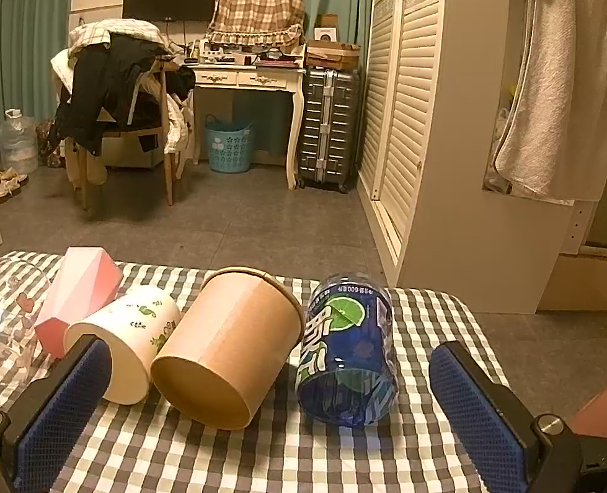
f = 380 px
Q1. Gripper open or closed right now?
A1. The gripper is open, with its two fingers spread wide apart.

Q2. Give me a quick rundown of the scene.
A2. A checkered cloth in front holds a row of items lying on their sides, including a white paper cup, a brown paper cup and a blue plastic bottle piece with a lime on its label, plus a pink faceted object. Behind it is a room with a grey floor, a chair piled with clothes, a white desk, a blue basket and a suitcase. White louvered doors and a hanging towel are on the right.

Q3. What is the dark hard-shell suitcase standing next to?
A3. the white desk

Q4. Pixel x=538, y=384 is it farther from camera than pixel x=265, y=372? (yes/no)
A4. Yes.

